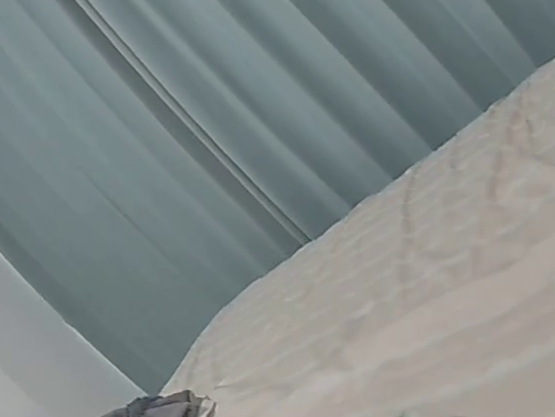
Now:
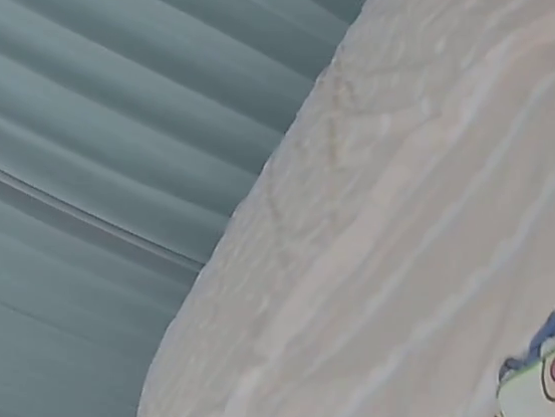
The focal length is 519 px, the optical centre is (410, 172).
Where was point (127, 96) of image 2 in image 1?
[298, 57]
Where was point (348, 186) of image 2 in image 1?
[504, 229]
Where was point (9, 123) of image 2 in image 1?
[180, 40]
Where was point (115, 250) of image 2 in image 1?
[231, 193]
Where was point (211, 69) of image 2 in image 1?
[386, 60]
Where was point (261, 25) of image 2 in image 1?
[449, 35]
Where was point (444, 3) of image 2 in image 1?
out of view
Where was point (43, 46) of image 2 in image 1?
out of view
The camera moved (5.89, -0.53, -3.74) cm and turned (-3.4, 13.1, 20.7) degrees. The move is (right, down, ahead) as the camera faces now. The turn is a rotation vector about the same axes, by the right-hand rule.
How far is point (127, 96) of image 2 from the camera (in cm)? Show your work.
Match in image 1: (298, 57)
Lens distortion: too large to triangulate
Estimated depth ≈ 138.6 cm
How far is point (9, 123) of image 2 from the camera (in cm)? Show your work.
Match in image 1: (180, 40)
Lens distortion: too large to triangulate
Estimated depth ≈ 134.4 cm
